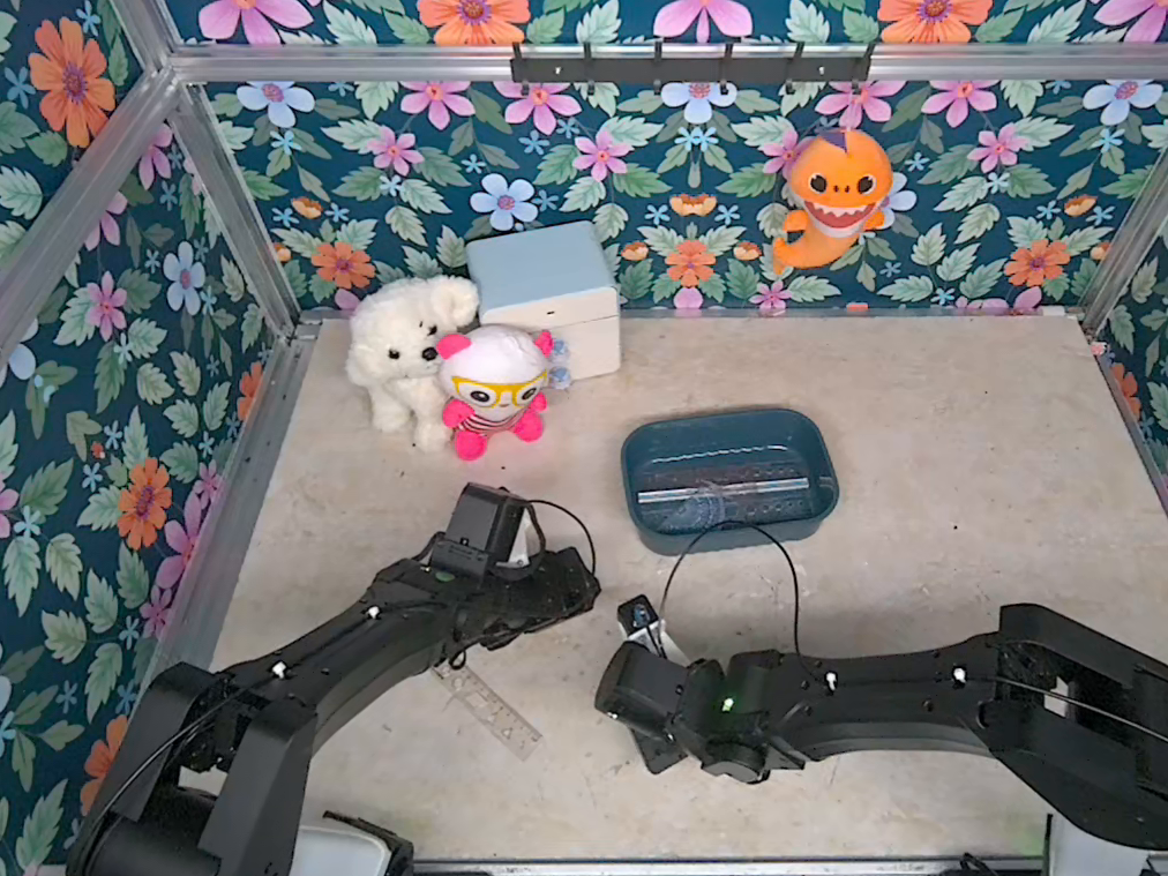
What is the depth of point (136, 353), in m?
0.944
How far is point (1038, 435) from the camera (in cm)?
110.2
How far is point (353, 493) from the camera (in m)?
1.047
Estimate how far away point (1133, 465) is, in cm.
107.6
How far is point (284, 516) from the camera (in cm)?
102.4
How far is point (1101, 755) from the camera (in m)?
0.456
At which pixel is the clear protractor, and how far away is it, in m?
(711, 514), 1.007 m
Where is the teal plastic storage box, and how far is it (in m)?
(701, 480), 1.041 m
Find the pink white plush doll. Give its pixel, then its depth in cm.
(499, 374), 95.7 cm
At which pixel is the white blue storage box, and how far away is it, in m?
(558, 282), 1.045 m
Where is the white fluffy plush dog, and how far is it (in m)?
(398, 329), 0.950 m
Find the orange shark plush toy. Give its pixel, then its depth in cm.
(840, 179), 98.3 cm
